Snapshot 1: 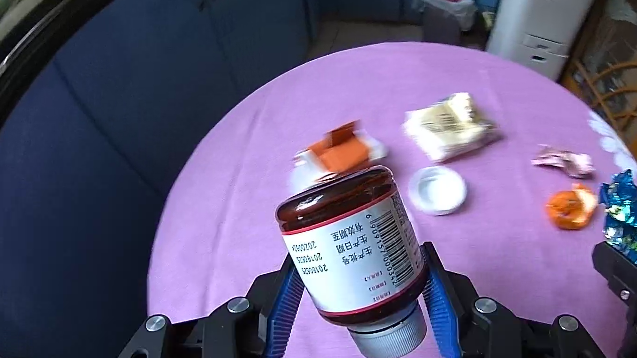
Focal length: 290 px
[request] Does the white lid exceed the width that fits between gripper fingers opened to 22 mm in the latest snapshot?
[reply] Yes.
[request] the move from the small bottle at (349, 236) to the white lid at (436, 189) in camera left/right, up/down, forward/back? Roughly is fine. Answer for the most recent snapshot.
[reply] 67 mm right, 10 mm up and 152 mm forward.
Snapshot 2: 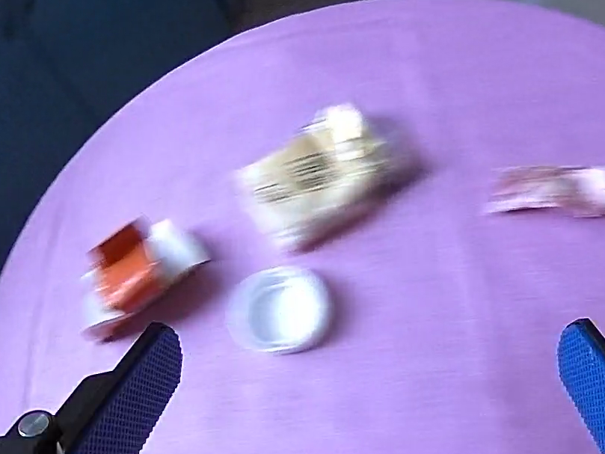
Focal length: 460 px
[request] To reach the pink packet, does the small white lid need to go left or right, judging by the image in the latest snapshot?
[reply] Right.
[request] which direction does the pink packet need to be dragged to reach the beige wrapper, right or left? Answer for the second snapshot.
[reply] Left.
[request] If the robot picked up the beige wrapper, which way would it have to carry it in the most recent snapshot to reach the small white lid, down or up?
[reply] Down.
